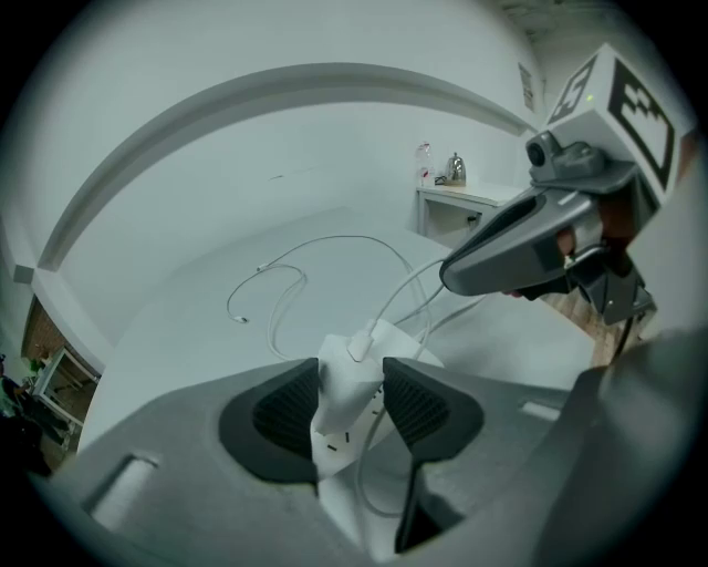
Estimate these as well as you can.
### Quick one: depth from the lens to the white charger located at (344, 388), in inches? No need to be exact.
Its depth is about 3 in.

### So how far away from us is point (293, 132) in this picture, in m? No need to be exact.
Depth: 0.66 m.

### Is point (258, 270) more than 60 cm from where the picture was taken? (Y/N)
N

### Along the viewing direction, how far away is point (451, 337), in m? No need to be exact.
It's about 0.18 m away.

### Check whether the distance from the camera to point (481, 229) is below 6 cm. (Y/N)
N

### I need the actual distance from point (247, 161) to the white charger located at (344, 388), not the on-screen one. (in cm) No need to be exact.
Roughly 102 cm in a straight line.

